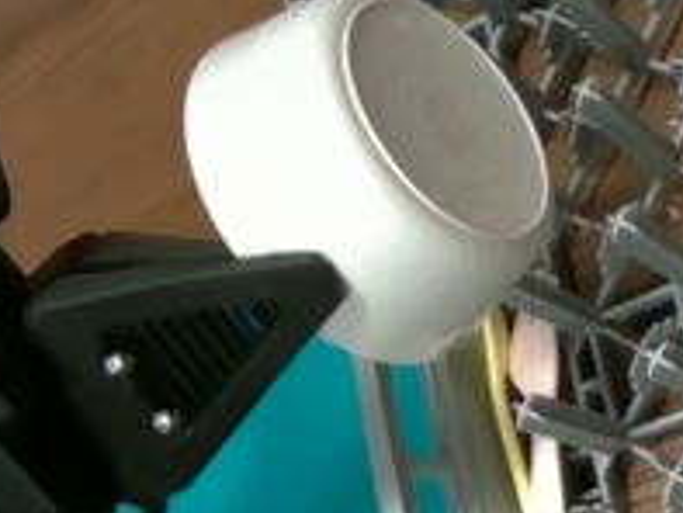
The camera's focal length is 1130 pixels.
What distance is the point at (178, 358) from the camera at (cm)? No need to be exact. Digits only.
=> 33
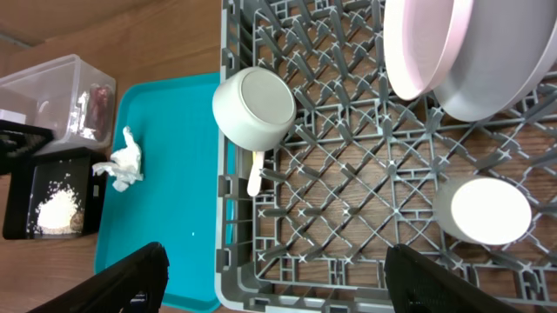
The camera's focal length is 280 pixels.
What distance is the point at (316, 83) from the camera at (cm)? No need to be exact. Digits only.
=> 45
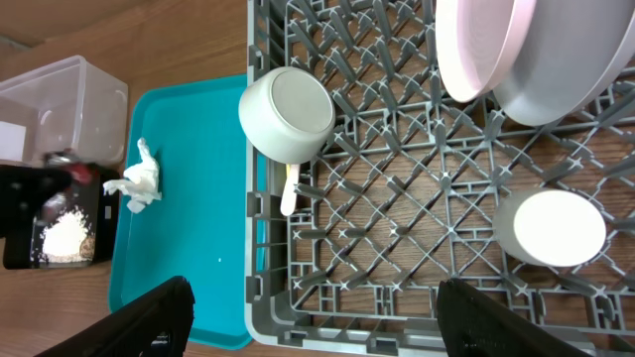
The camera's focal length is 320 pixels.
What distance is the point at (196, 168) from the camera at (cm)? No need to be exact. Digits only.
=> 54
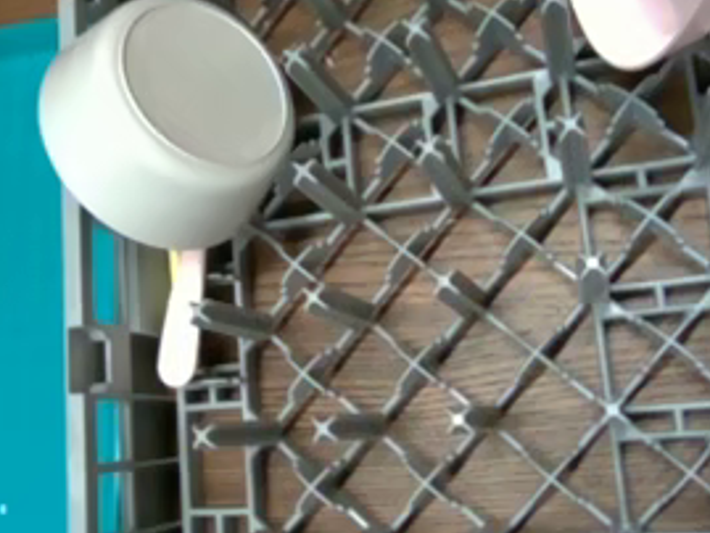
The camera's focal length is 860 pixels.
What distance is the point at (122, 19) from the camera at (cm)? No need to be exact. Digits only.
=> 35
